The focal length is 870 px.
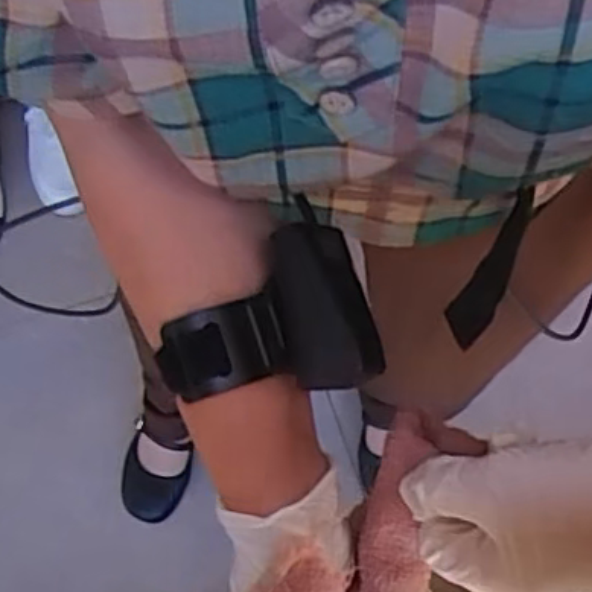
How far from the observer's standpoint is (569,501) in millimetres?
320

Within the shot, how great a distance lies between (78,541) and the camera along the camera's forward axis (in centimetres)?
125.3

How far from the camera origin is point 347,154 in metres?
0.330

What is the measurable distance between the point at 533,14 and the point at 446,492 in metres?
0.181

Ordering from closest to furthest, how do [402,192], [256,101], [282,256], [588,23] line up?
[588,23]
[256,101]
[282,256]
[402,192]

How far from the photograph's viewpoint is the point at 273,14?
0.863 ft

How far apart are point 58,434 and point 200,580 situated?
1.028 feet

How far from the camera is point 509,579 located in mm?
326

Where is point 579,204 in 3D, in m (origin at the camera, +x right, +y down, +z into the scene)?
(0.172, -0.054, 0.553)

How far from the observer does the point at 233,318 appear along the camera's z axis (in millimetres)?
367

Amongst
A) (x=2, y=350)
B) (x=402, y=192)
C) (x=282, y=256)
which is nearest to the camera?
(x=282, y=256)

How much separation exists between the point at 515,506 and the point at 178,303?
15.8 centimetres

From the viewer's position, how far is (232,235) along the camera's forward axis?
0.374 m

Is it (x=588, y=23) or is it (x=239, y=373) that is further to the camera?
(x=239, y=373)

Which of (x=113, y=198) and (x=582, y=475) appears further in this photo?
(x=113, y=198)

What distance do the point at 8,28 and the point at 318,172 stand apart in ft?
0.407

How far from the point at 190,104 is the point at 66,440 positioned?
3.571 ft

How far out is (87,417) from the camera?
1327 millimetres

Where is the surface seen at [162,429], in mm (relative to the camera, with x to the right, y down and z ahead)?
(-179, 179, 1135)

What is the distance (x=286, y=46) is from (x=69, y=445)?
3.712ft

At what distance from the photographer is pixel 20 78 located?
32.7 cm

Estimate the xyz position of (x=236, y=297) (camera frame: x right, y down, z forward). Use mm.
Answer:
(-26, 1, 374)
